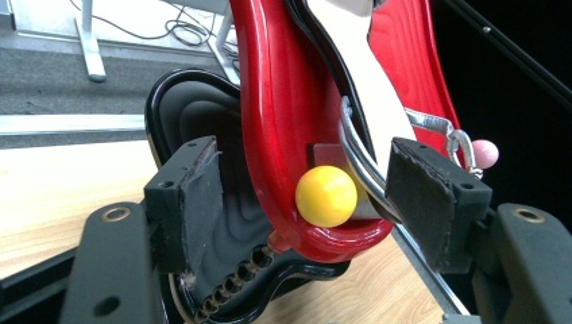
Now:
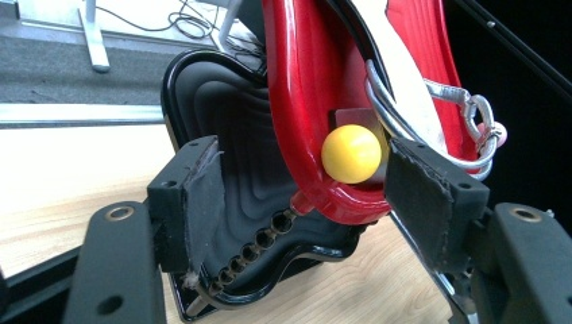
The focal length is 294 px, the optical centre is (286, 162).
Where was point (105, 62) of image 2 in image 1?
[102, 72]
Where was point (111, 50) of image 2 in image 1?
[107, 59]
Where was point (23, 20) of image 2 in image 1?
[19, 31]
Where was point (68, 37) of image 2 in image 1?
[64, 46]
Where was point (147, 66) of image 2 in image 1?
[144, 75]
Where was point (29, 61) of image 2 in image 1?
[24, 72]
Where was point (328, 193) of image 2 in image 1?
[305, 234]
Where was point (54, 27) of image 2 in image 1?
[50, 37]
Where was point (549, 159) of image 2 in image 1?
[548, 165]
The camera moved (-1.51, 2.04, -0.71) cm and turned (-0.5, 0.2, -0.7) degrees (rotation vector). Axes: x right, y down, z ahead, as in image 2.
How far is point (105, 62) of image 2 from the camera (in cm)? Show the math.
Same point in image 1: (102, 72)
Lens distortion: small
With the camera's turn undone = (102, 72) rotated by (0.5, -0.2, 0.7) degrees = (101, 67)
Disparity in y = 67 − 62 = 5 px, too small to triangulate
Depth ≈ 136.2 cm
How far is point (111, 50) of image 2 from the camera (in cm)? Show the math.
Same point in image 1: (107, 59)
Lens distortion: small
With the camera's turn undone = (107, 59) rotated by (0.5, -0.2, 0.7) degrees = (106, 54)
Disparity in x = 106 − 111 = -5 px, too small to triangulate
Depth ≈ 147.2 cm
